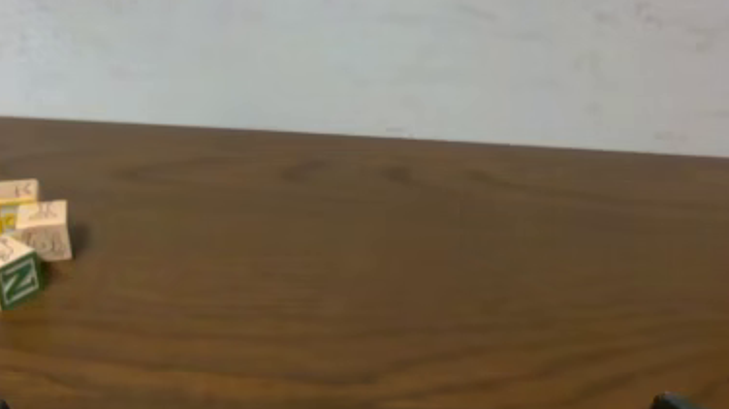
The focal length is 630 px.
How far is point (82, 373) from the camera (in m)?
0.329
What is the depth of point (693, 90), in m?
0.602
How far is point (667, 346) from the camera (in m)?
0.380
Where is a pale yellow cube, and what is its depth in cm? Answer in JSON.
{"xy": [41, 225], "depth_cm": 39.0}
